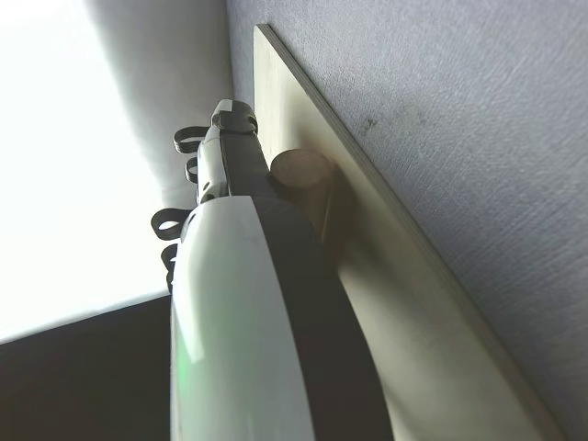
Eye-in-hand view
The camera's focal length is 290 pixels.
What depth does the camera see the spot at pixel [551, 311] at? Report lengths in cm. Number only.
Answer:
6.8
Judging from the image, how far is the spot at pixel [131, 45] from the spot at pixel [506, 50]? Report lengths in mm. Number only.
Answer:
276
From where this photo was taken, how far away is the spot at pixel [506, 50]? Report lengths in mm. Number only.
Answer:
60
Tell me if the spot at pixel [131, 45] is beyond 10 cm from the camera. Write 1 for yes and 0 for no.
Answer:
1
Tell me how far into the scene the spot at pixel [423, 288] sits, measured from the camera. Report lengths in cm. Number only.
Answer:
10.2
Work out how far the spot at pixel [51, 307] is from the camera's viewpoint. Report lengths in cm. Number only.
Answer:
43.6
